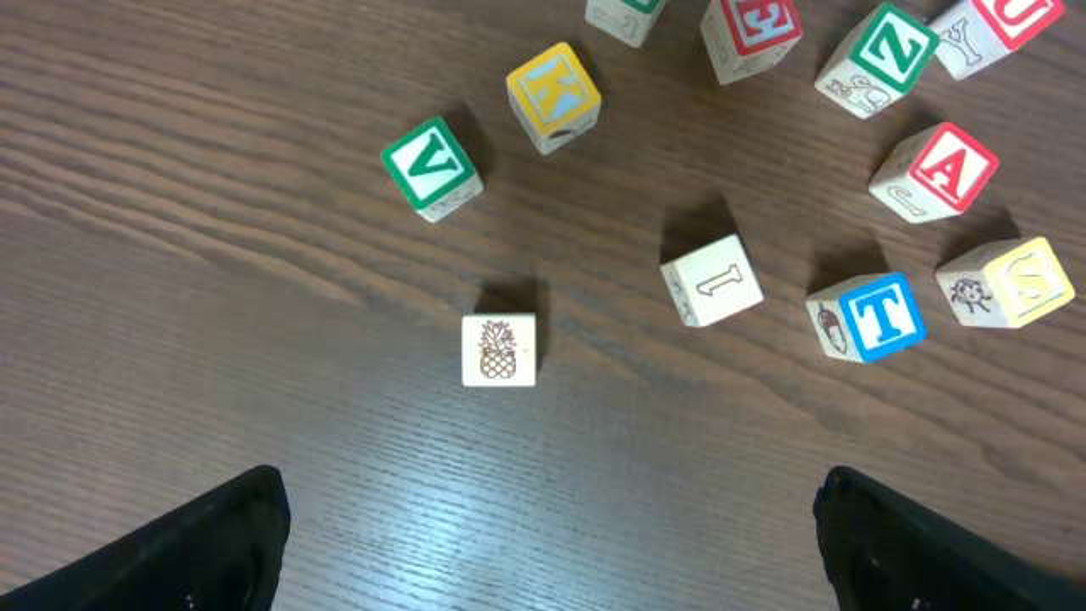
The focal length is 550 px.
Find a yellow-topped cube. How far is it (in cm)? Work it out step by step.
Location: (555, 100)
Edges: (519, 120), (588, 77)
Size in pixels = √((588 - 519)² + (120 - 77)²) = 81 px
Physical size ≈ 3.4 cm
Distance from the camera = focal length × physical size / size in pixels = 550 × 3.4 / 81 = 23.1 cm
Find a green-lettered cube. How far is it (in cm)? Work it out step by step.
Location: (428, 162)
Edges: (402, 191), (462, 150)
Size in pixels = √((462 - 402)² + (191 - 150)²) = 73 px
Physical size ≈ 3.0 cm
Distance from the camera = focal length × physical size / size in pixels = 550 × 3.0 / 73 = 22.6 cm
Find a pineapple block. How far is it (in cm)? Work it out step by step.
Location: (496, 333)
Edges: (462, 350), (535, 350)
Size in pixels = 535 - 462 = 73 px
Physical size ≈ 3.0 cm
Distance from the camera = focal length × physical size / size in pixels = 550 × 3.0 / 73 = 22.6 cm
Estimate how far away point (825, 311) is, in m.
0.243
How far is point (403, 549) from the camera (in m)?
0.259
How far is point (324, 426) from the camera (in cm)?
25.9
